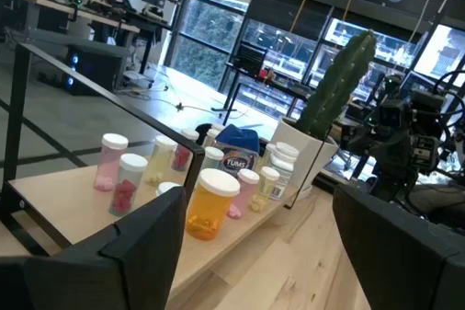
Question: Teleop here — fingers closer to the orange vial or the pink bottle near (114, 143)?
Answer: orange vial

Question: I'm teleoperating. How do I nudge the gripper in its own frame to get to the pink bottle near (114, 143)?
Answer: left: 13.7 cm, then down: 4.9 cm, then forward: 20.3 cm

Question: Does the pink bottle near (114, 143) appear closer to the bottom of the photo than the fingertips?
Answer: no

